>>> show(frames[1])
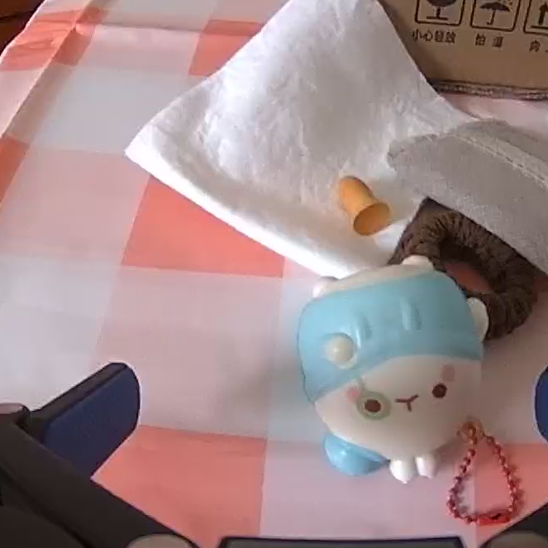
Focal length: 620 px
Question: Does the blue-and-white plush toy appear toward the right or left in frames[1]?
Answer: Right.

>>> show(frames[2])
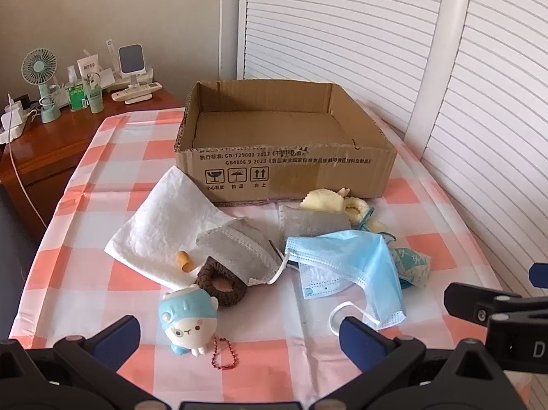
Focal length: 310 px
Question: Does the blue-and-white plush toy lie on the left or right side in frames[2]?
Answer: Left.

